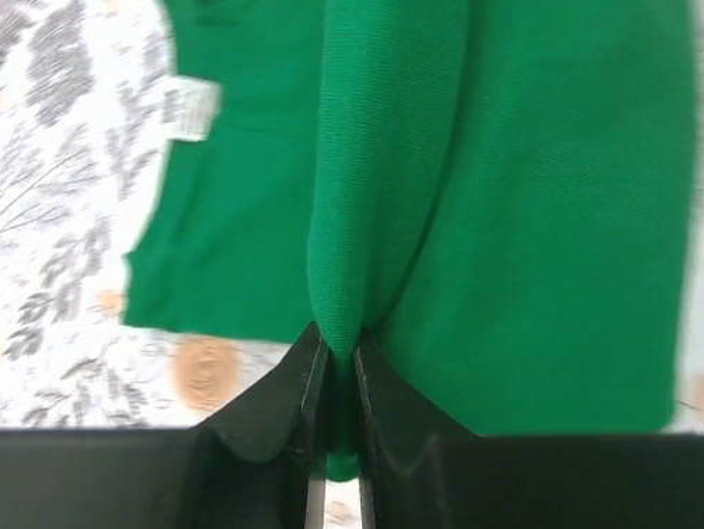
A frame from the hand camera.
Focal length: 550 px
**If I drew a straight line from pixel (173, 76) to pixel (117, 289), how long would it be (millimetres)?**
117 millimeters

**Report the depth value at pixel (585, 70). [millimetres]**
182 millimeters

**Compute the depth of pixel (170, 230) in camera coordinates. [millimetres]**
274 millimeters

**camera-to-pixel (173, 76) minus camera-to-pixel (623, 302) (millimetres)?**
100 millimeters

**farther from camera: pixel (117, 289) or pixel (610, 298)?**
pixel (117, 289)

**Can you estimate how far pixel (170, 230) is from pixel (623, 302) (millimetres)?**
205 millimeters

**What depth would a depth sensor at the camera report for pixel (606, 199) (millimetres)?**
182 millimeters

